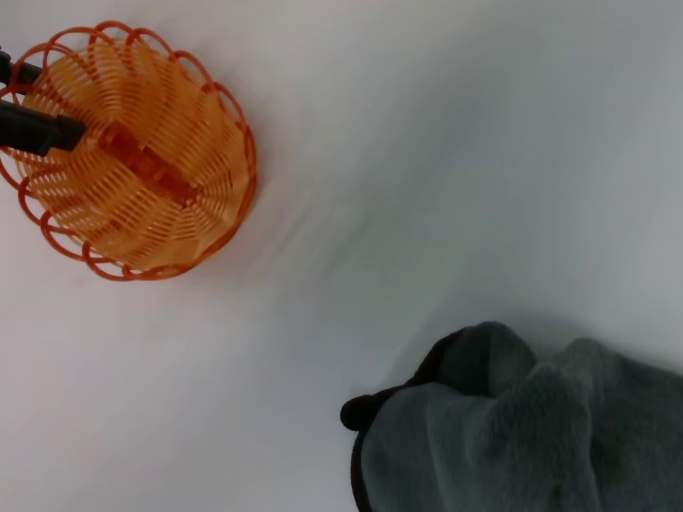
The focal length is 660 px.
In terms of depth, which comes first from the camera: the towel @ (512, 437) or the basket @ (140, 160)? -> the towel
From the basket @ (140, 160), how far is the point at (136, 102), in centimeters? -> ~2.6 centimeters
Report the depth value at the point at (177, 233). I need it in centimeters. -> ~30.4 centimeters
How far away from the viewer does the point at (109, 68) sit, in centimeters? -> ~29.1 centimeters
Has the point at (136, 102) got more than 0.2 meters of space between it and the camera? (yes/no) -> yes
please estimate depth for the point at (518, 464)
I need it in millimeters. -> ~192 millimeters
